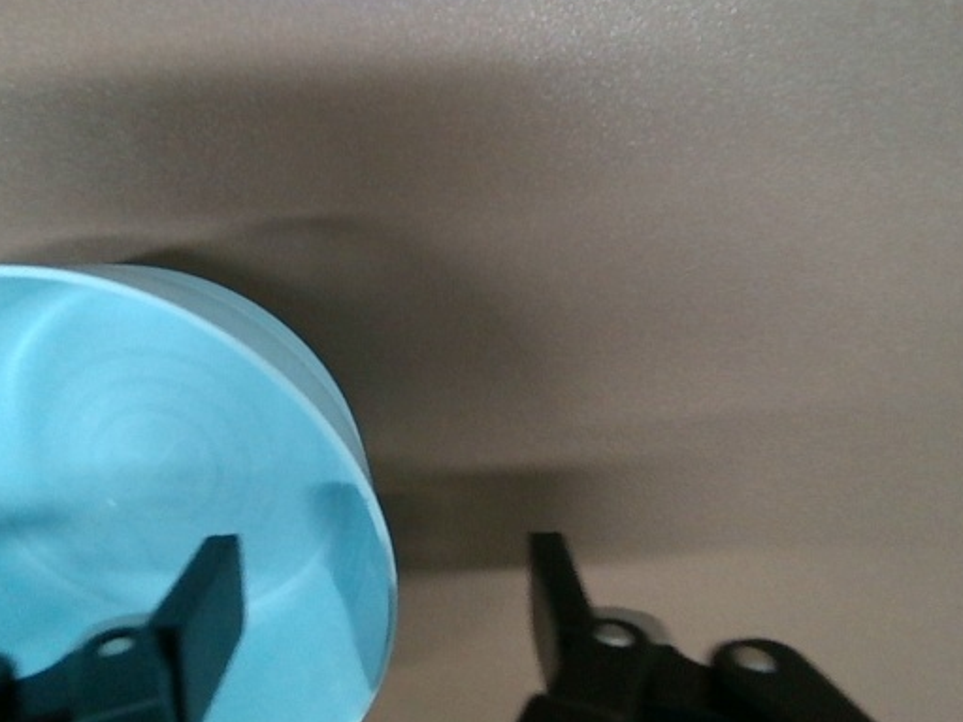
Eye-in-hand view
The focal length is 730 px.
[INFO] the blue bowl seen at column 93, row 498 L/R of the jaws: Left
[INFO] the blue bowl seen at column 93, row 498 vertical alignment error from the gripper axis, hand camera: Up by 1.2 cm
